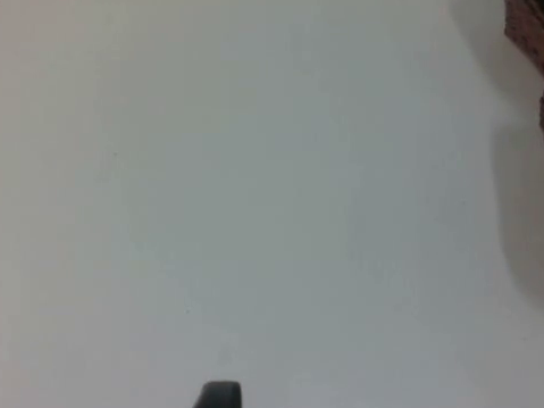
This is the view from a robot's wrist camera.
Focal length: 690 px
the spot at (x=285, y=14) or the spot at (x=399, y=360) nearer to camera
Reply in plain English.
The spot at (x=399, y=360) sits closer.
Now determine: the spot at (x=400, y=202) or the spot at (x=475, y=26), which is farther from the camera? Reply in plain English.
The more distant is the spot at (x=475, y=26).
From the spot at (x=418, y=388), how far is the spot at (x=105, y=401)? Roughly is fine. Reply in plain English.
The distance is about 0.20 m.
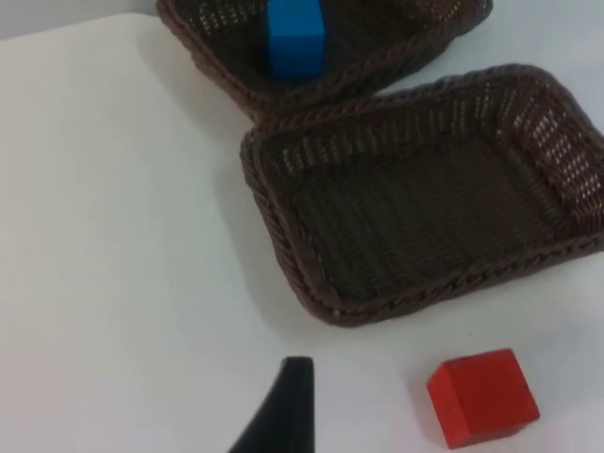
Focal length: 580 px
the spot at (x=243, y=282) or the spot at (x=173, y=131) nearer to camera
Reply in plain English.
The spot at (x=243, y=282) sits closer.
Now determine: the spot at (x=196, y=226) or the spot at (x=115, y=73), which is farther from the camera? Reply in plain English.
The more distant is the spot at (x=115, y=73).
From the spot at (x=115, y=73), how far is the spot at (x=196, y=226)? Roughly is fine. Reply in plain English.
The distance is about 0.21 m.
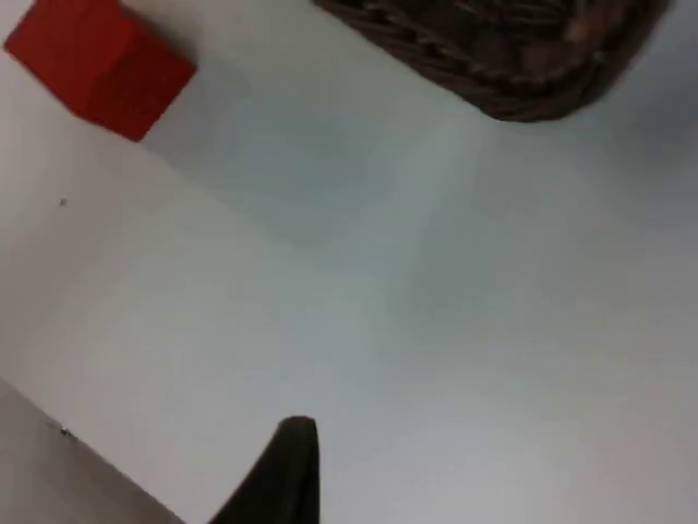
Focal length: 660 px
the spot at (x=323, y=141) or the spot at (x=585, y=15) nearer to camera
Reply in plain English.
The spot at (x=585, y=15) sits closer.
Now determine: the spot at (x=48, y=452) or the spot at (x=489, y=386), which is farther from the camera? Reply in plain English.
The more distant is the spot at (x=48, y=452).
From the spot at (x=435, y=195), how far is the spot at (x=323, y=141)? Roughly is fine. Reply in plain English.
The distance is about 0.06 m.
